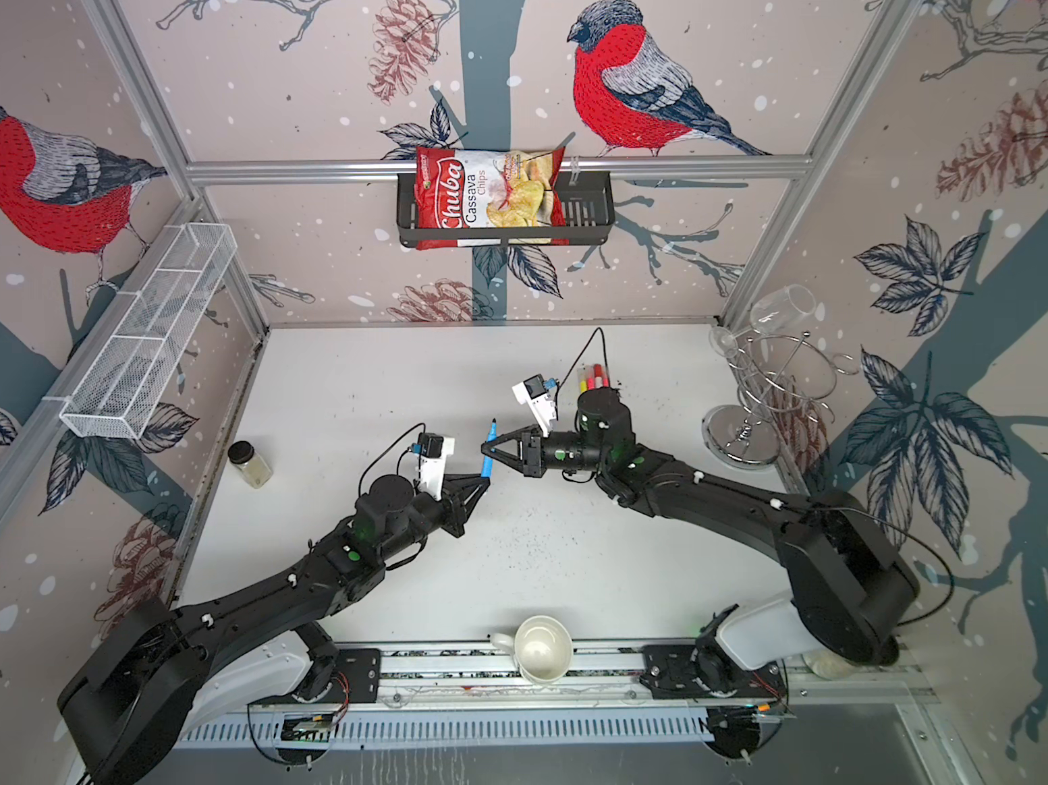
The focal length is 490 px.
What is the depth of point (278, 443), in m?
1.017
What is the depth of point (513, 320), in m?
1.263
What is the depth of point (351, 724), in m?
0.714
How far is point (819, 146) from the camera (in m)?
0.907
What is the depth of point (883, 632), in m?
0.434
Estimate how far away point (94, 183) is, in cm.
75.6
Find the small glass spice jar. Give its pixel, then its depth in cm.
(245, 458), 88.6 cm
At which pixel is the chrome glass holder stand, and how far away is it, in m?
(786, 374), 1.034 m
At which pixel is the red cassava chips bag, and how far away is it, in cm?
(463, 197), 89.9 cm
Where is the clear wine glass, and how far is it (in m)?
(796, 301), 0.824 m
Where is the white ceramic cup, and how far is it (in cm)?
(542, 644), 76.6 cm
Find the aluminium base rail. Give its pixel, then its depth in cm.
(383, 696), 73.5 cm
